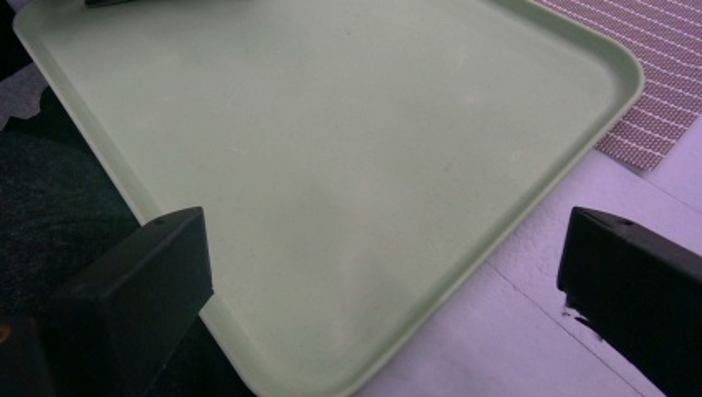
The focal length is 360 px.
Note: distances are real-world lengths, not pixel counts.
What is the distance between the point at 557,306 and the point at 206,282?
14.8 centimetres

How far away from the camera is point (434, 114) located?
0.210 meters

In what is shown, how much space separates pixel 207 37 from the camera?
0.860 feet

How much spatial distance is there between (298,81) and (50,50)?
20.2 cm

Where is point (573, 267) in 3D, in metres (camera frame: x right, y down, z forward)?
(0.056, 0.017, 0.089)

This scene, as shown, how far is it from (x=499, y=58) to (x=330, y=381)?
20.7 cm

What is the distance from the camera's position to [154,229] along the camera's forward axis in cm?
7.9

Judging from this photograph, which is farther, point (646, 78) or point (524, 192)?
point (646, 78)

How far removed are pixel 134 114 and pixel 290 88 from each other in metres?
0.103

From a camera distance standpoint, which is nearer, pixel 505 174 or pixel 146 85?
pixel 505 174

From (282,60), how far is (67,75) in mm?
158

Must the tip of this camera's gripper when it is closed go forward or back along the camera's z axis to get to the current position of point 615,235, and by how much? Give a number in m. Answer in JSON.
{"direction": "back", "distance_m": 0.035}

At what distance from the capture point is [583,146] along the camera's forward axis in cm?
18.3

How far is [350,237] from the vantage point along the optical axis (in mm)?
180

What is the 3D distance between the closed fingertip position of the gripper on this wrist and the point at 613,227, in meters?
0.060

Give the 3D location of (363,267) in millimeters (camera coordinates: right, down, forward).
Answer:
(6, 33, 173)

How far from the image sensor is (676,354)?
0.066 metres

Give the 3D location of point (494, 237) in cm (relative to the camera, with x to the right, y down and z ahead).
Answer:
(6.7, 1.8, 16.7)

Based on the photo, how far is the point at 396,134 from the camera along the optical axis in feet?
0.677

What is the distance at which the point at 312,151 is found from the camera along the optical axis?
207 mm

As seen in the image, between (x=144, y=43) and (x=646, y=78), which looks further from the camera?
(x=144, y=43)

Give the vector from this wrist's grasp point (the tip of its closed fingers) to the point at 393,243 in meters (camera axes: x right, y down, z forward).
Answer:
(0.012, 0.016, 0.064)

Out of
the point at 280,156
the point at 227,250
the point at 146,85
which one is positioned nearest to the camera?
the point at 227,250

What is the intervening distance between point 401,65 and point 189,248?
191mm

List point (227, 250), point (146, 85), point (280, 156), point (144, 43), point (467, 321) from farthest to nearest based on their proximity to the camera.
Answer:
point (144, 43) → point (146, 85) → point (280, 156) → point (227, 250) → point (467, 321)

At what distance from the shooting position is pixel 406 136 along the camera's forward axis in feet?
0.673

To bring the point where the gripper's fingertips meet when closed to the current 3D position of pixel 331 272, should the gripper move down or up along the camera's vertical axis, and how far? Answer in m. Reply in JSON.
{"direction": "down", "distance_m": 0.029}
